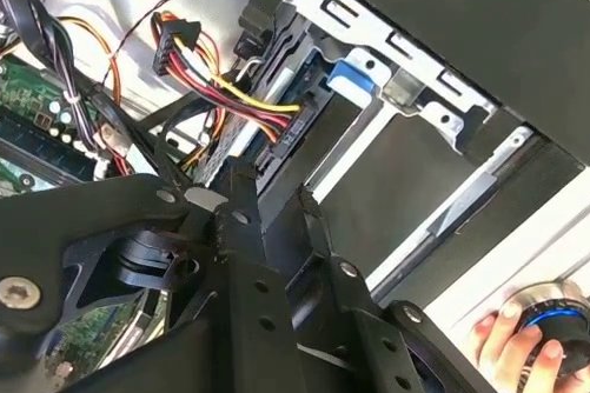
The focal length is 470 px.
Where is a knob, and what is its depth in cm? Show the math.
Pixel: (556, 305)
Edges: (543, 283), (568, 373)
Size in the image = √((568 − 543)² + (373 − 283)²) = 93 px
Physical size ≈ 7.6 cm
Distance from the camera = focal length × physical size ÷ size in the image = 470 × 7.6 ÷ 93 = 38.4 cm
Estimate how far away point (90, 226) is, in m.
0.089
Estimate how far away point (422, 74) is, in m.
0.154
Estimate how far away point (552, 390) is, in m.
0.374
